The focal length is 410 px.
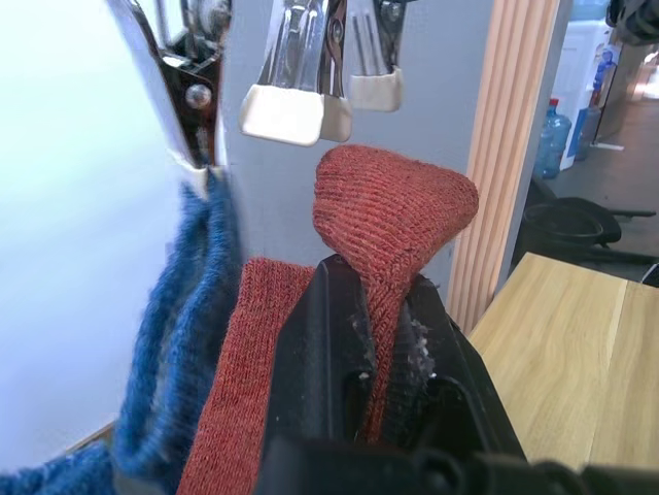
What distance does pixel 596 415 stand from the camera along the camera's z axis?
0.29 metres

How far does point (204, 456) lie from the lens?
82mm

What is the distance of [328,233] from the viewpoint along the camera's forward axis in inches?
3.43

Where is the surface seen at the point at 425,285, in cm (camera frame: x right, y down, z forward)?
(1.9, 0.7, 7.8)

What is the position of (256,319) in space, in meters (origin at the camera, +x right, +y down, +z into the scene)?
(-0.016, 0.017, 0.094)

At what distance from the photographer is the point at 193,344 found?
103mm

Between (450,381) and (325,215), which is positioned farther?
(325,215)

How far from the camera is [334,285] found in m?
0.07

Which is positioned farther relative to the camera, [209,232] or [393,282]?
[209,232]

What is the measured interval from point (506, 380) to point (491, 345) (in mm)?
40

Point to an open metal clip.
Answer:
(300, 103)

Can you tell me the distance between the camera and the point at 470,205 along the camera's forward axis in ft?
0.30

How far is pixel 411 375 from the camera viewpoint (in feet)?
0.22

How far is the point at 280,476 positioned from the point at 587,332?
400mm

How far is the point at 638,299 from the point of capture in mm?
397

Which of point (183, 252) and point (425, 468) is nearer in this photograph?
point (425, 468)

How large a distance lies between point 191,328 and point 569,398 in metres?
0.31

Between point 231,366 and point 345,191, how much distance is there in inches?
1.83

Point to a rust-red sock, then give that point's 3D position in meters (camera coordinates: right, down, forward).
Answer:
[391,206], at (0.013, -0.008, 0.082)
